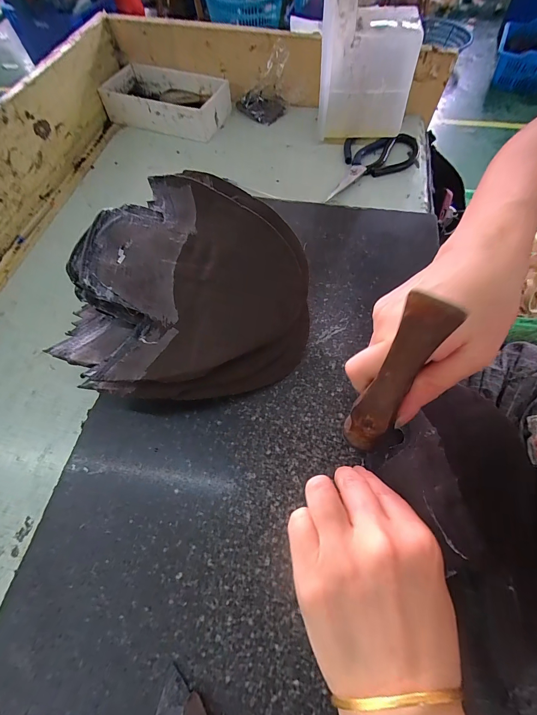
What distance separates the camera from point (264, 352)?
26.7cm

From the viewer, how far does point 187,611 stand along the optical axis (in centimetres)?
20.8

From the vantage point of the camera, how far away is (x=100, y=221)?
0.253 m

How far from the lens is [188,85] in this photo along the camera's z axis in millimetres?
529

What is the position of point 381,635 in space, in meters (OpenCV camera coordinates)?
(0.050, 0.122, 0.140)

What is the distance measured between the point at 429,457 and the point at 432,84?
0.585m

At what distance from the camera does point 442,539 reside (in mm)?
216

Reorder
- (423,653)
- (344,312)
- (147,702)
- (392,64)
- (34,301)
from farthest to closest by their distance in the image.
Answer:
1. (392,64)
2. (34,301)
3. (344,312)
4. (147,702)
5. (423,653)

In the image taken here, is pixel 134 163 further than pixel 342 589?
Yes

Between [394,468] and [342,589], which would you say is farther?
[394,468]

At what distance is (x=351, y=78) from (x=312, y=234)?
233 millimetres

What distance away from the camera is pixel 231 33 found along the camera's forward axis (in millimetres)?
487

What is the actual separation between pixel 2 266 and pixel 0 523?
0.304 meters

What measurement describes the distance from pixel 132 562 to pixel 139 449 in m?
0.077

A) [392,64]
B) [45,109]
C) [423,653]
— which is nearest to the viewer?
[423,653]

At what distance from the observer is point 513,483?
26.8 centimetres

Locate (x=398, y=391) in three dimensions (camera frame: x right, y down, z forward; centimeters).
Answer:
(6.8, 1.8, 16.8)

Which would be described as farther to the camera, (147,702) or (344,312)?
(344,312)

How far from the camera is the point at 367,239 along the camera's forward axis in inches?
14.13

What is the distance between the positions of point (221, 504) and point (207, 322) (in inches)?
5.55

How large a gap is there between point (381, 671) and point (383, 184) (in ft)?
1.657

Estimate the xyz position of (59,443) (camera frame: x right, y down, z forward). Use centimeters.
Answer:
(-19.1, 7.9, 29.2)

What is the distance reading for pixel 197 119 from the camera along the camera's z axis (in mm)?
477
